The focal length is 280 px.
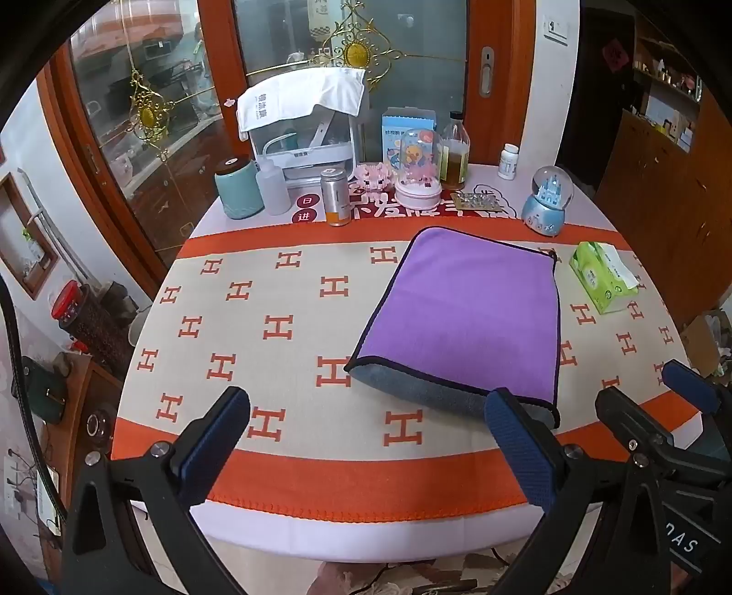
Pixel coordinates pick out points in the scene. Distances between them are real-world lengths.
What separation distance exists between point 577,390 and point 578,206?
0.595 m

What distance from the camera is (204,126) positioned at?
0.662 metres

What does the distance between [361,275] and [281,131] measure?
414 mm

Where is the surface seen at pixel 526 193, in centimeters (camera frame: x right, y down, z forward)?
(44.7, -32.1, 63.3)

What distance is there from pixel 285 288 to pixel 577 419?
0.509m

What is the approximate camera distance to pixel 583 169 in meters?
2.093

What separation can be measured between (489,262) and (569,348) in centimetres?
20.7

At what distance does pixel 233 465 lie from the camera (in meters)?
0.295

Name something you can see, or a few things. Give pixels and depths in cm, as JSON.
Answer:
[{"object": "purple towel", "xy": [462, 311], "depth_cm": 41.1}]

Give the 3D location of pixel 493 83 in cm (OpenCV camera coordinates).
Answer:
(36.5, -63.9, 53.7)

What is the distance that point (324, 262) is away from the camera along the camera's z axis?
498 millimetres

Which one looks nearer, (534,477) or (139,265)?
(534,477)

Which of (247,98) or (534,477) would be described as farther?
(247,98)

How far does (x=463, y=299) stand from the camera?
0.425m

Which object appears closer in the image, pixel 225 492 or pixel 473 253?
pixel 225 492

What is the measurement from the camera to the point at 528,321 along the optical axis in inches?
15.46

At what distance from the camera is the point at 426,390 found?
1.064ft

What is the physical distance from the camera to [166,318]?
445 millimetres
